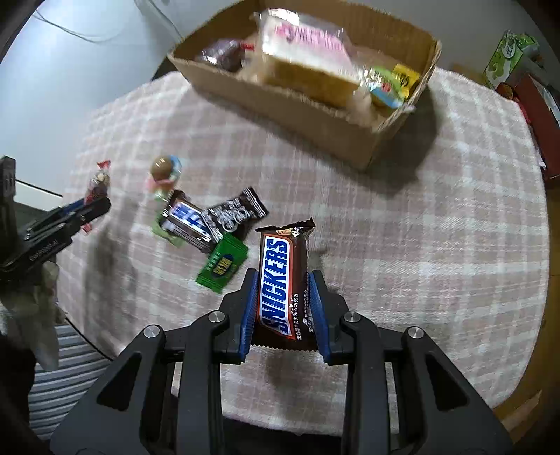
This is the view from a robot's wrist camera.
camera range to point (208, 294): 6.7 in
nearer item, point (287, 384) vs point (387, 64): Point (287, 384)
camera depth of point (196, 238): 6.4 in
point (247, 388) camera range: 5.8 in
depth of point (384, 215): 6.1 in
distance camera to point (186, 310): 6.8 in
